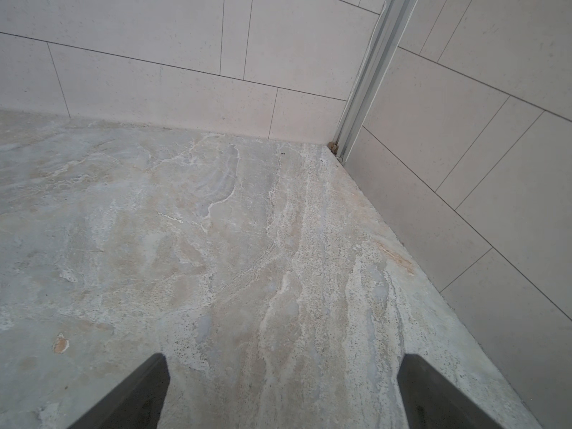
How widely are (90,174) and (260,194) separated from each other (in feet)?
0.636

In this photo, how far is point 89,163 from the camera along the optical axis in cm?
28.2

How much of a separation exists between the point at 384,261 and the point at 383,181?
138mm

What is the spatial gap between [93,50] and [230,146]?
200 mm

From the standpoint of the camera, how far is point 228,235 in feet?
0.844

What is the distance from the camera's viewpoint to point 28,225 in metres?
0.205

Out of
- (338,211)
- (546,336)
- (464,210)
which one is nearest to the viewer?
(546,336)

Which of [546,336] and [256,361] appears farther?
[546,336]

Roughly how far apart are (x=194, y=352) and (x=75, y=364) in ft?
0.233

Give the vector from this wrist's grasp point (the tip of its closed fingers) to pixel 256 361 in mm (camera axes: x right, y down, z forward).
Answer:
(-21, 47, 83)

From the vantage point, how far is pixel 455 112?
0.952ft

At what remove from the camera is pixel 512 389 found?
0.222 m

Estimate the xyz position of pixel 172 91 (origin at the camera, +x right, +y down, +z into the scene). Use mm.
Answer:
(-171, -172, 369)

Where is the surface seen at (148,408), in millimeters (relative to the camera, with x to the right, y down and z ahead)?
(-45, 59, 74)

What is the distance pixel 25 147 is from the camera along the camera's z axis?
0.274m

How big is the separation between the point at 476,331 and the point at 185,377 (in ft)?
0.930

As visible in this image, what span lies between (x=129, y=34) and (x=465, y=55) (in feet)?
1.338

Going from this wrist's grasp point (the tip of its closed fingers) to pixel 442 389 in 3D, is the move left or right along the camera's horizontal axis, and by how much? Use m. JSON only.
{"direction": "right", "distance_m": 0.046}

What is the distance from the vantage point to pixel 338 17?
37.7 centimetres

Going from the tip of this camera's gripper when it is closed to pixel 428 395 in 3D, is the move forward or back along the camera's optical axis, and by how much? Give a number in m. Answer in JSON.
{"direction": "back", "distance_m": 0.022}

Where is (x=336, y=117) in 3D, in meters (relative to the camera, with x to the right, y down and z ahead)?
(0.097, -0.174, 0.477)

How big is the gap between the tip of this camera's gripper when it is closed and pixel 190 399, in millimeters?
99

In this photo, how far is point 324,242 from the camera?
29.1cm

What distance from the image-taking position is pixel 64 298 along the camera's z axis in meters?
0.171

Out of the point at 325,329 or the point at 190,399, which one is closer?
the point at 190,399

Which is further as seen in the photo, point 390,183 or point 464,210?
point 390,183

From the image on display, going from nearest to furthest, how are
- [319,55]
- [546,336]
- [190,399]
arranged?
[190,399] → [546,336] → [319,55]
